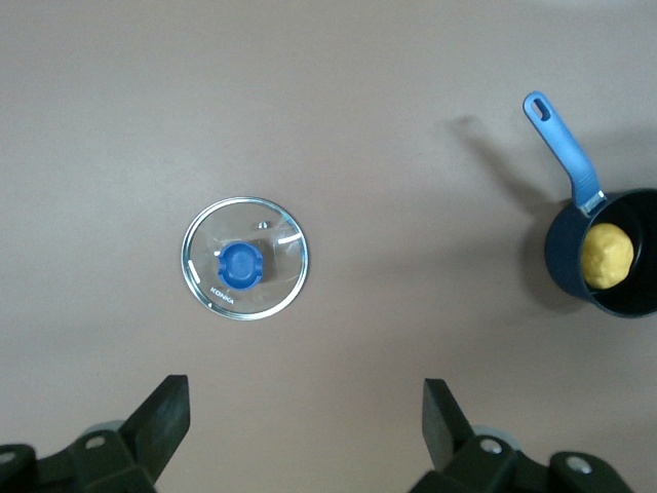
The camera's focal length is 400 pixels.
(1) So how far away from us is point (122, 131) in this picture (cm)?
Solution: Maybe 52.2 cm.
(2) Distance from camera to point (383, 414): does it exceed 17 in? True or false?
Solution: True.
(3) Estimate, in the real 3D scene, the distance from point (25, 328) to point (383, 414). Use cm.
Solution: Close to 52.3 cm.
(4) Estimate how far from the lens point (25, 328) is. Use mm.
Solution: I'd estimate 544 mm.
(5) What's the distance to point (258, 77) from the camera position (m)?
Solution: Its depth is about 0.527 m.
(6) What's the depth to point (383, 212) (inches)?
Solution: That's 22.2 in.
